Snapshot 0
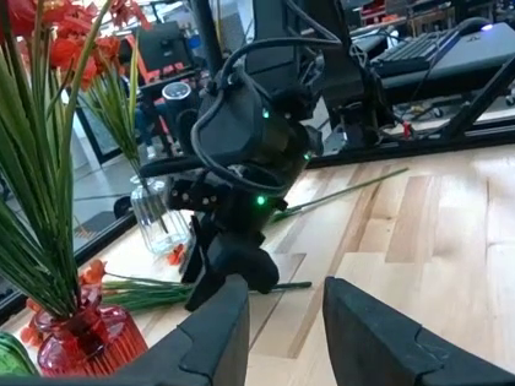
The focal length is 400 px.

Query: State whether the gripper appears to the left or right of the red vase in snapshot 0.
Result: right
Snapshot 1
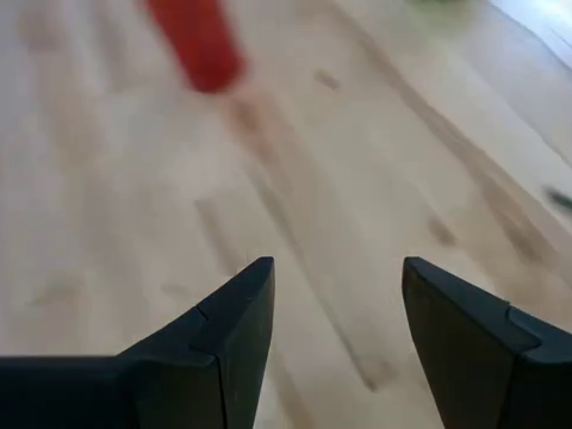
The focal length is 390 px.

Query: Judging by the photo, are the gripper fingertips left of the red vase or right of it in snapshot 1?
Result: right
